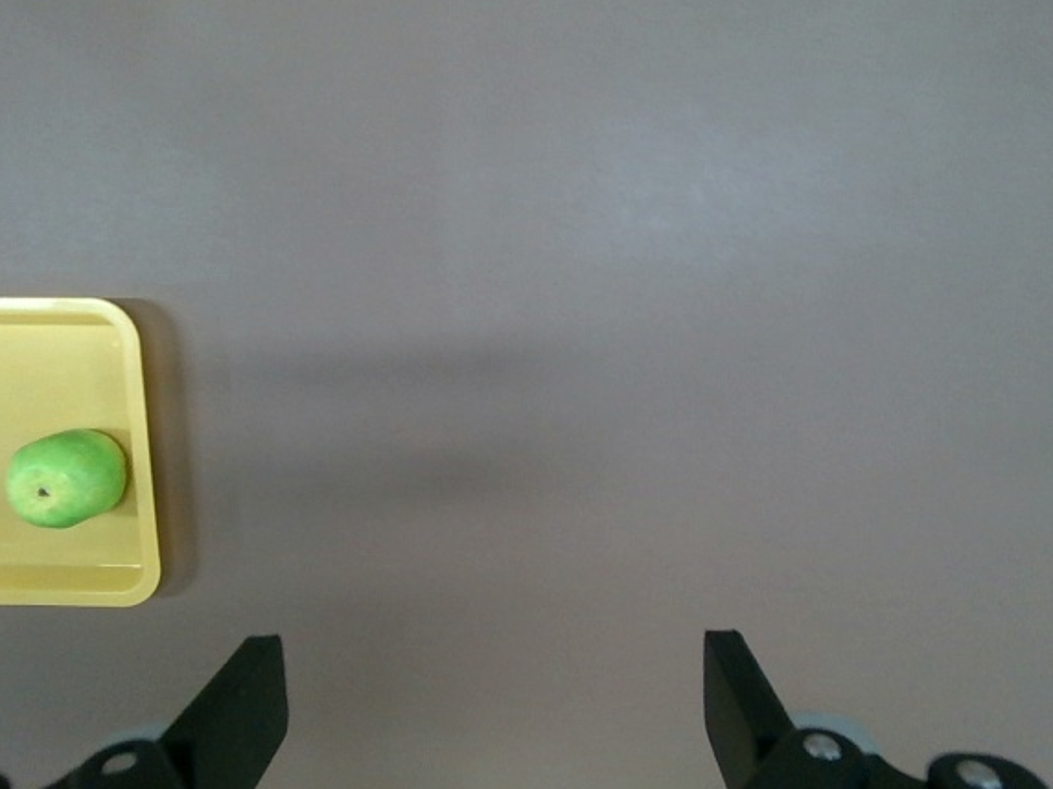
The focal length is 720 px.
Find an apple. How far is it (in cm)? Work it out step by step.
Position in the image: (65, 479)
Endpoints: (49, 435), (83, 520)
Span in the image = sqrt((83 - 49)^2 + (520 - 435)^2) = 92 px
Physical span: about 7.2 cm
Depth = focal length * physical span / span in the image = 720 * 7.2 / 92 = 56.3 cm
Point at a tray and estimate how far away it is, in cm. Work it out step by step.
Position in the image: (23, 359)
Endpoints: (54, 300), (54, 604)
Span in the image = 604 - 300 = 304 px
Physical span: about 25.8 cm
Depth = focal length * physical span / span in the image = 720 * 25.8 / 304 = 61.1 cm
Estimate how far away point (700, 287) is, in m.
0.563
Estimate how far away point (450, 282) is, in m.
0.572
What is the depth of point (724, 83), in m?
0.536
